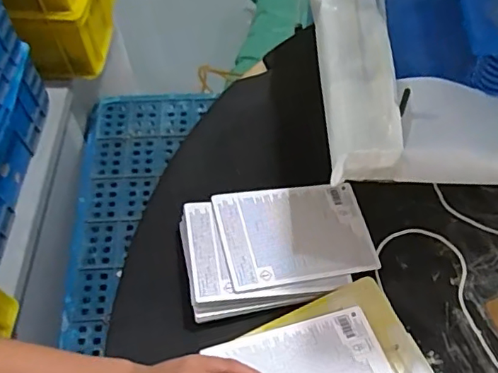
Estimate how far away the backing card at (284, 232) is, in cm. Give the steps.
Endpoints: (221, 247), (370, 235)
Real size ≈ 16.3 cm
Size in the image = sqrt((370 - 221)^2 + (247 - 235)^2) = 149 px
Focal length ≈ 530 px
Distance = focal length * real size / size in the image = 530 * 16.3 / 149 = 58.0 cm
